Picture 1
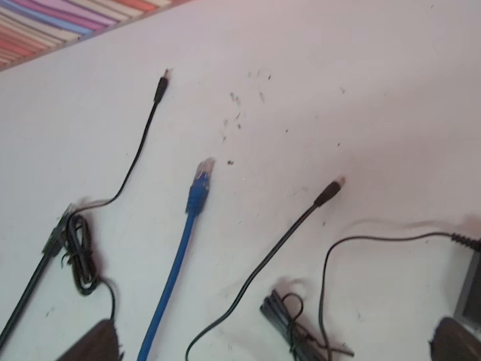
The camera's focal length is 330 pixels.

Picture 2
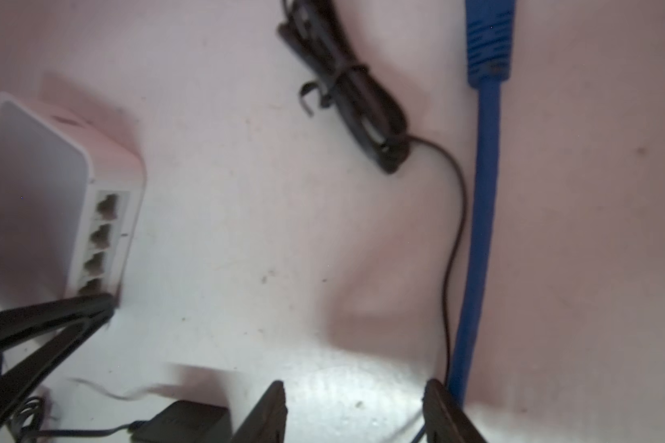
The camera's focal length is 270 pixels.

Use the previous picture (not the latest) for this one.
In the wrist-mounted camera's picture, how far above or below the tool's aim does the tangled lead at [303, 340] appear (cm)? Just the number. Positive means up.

-10.5

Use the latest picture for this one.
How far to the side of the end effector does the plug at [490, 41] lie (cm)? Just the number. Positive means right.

+4.2

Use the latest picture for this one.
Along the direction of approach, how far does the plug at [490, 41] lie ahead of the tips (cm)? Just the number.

3.3

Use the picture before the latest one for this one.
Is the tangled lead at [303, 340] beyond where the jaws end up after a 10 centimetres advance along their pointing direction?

No.

